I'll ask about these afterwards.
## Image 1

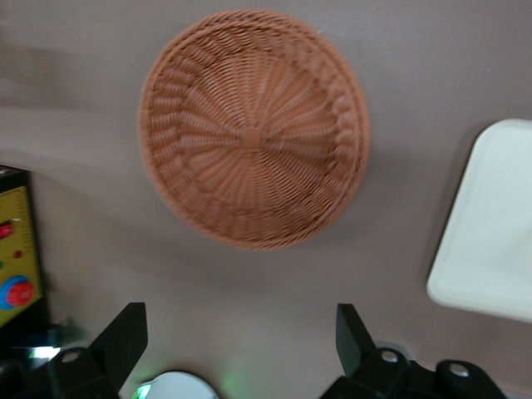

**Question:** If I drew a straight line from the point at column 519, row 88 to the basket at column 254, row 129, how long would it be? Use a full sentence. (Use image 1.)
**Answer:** The point at column 519, row 88 and the basket at column 254, row 129 sit about 322 mm from each other.

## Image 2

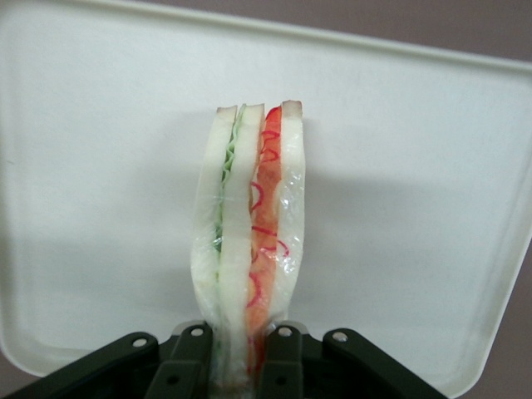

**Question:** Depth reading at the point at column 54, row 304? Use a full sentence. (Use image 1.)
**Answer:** The point at column 54, row 304 is at a depth of 644 mm.

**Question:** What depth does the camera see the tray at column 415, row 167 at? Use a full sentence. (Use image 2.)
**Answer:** The tray at column 415, row 167 is at a depth of 227 mm.

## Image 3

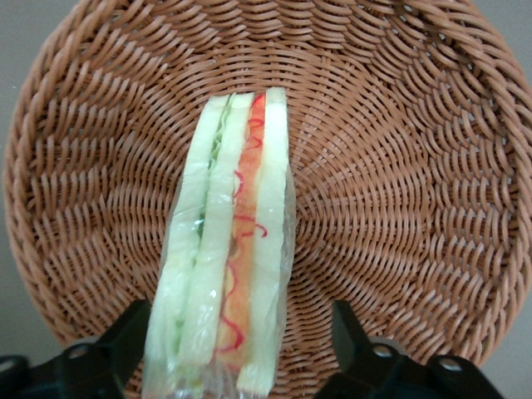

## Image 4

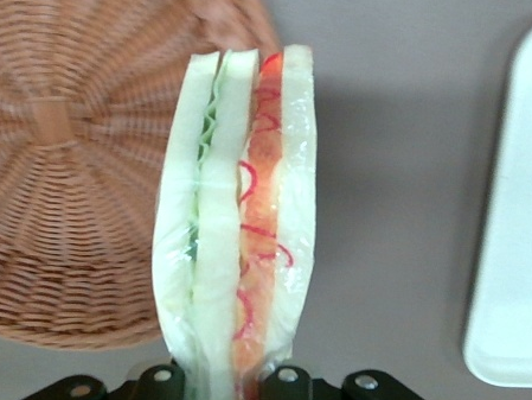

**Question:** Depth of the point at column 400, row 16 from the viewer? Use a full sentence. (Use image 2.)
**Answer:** The point at column 400, row 16 sits 201 mm from the camera.

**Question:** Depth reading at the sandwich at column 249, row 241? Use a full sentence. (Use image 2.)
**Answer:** The depth of the sandwich at column 249, row 241 is 130 mm.

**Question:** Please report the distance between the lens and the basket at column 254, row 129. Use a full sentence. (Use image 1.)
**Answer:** Looking through the camera, the basket at column 254, row 129 is about 442 mm away.

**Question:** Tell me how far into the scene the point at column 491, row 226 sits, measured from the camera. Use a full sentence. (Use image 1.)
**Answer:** The depth of the point at column 491, row 226 is 433 mm.

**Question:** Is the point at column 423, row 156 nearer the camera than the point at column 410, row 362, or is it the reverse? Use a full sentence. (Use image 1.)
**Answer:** Between the point at column 423, row 156 and the point at column 410, row 362, the one more in the foreground is the point at column 410, row 362.

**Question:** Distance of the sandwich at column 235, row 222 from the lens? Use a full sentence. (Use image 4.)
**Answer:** The z-distance from the camera to the sandwich at column 235, row 222 is 130 mm.

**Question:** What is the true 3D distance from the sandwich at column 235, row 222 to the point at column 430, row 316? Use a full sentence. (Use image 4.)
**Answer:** The distance from the sandwich at column 235, row 222 to the point at column 430, row 316 is 265 mm.

